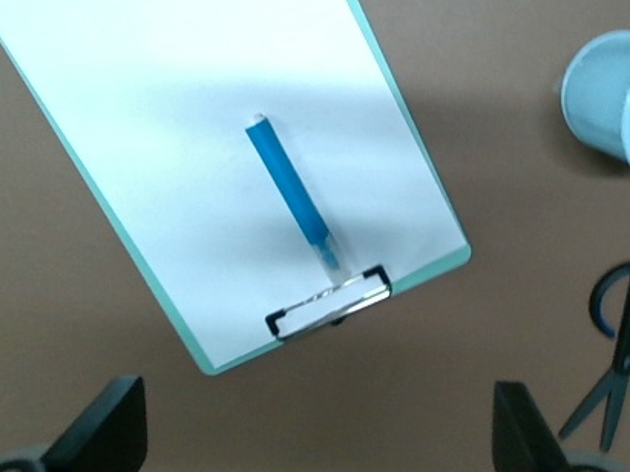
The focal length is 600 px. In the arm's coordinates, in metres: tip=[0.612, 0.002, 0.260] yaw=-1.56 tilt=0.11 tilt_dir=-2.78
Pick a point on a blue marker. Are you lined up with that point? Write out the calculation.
Blue marker: pixel (287, 195)
Spot straight below the gripper: (331, 186)
Error right in the image: about -0.029 m
Error up in the image: about -0.002 m
Image right, in the arm's axes = (cos(yaw), sin(yaw)) = (cos(-1.56), sin(-1.56)) = (0.011, -1.000)
Image up, in the arm's axes = (-sin(yaw), cos(yaw)) = (1.000, 0.011)
Move = error right * image right + error up * image up = -0.029 * (0.011, -1.000) + (-0.002) * (1.000, 0.011) = (-0.002, 0.029) m
Goal = tip + move = (0.612, 0.002) + (-0.002, 0.029) = (0.610, 0.031) m
Length of the move = sqrt((-0.002)^2 + 0.029^2) = 0.029 m
Lined up (within 0.02 m)? 0.029 >= 0.02, so no
